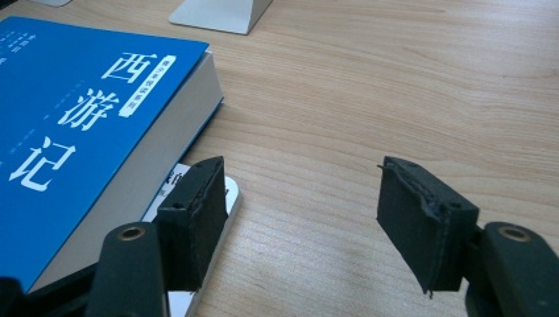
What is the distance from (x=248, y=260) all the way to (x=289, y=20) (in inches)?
7.89

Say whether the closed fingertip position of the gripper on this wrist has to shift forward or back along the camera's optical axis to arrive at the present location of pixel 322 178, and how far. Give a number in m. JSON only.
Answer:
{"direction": "forward", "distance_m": 0.047}

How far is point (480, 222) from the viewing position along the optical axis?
0.139m

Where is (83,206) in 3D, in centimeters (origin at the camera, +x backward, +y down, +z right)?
(-11.2, 1.9, -7.7)

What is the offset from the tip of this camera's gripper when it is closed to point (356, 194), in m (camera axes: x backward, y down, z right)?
(-0.040, 0.013, 0.033)

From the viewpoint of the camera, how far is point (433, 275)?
0.071 meters

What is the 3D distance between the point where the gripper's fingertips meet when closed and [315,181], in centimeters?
4.8

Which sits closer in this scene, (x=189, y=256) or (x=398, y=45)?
(x=189, y=256)

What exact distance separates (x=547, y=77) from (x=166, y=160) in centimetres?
24.2

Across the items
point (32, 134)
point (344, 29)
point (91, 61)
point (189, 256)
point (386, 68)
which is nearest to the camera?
point (189, 256)

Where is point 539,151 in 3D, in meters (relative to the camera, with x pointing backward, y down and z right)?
(-0.156, -0.004, 0.143)

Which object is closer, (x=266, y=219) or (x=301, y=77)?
(x=266, y=219)

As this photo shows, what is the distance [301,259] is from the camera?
137 mm

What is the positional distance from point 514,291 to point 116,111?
0.513 ft

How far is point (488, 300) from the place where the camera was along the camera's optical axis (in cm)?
6.1

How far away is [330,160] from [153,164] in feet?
0.311

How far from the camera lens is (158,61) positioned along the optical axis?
6.18 inches

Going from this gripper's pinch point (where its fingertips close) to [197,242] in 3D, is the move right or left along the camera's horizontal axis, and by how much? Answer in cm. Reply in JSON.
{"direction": "left", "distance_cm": 2.9}

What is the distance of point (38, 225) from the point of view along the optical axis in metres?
0.110

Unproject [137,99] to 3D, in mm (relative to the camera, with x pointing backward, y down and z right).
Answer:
(-142, -29, -70)

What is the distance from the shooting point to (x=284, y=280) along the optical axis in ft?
0.435

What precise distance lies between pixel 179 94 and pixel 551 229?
192mm

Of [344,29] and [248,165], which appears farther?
[344,29]

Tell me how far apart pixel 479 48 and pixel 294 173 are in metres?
0.168

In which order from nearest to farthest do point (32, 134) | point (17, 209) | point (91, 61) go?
point (17, 209) < point (32, 134) < point (91, 61)

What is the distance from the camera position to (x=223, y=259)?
14.1 centimetres

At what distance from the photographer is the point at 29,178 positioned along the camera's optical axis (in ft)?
0.402
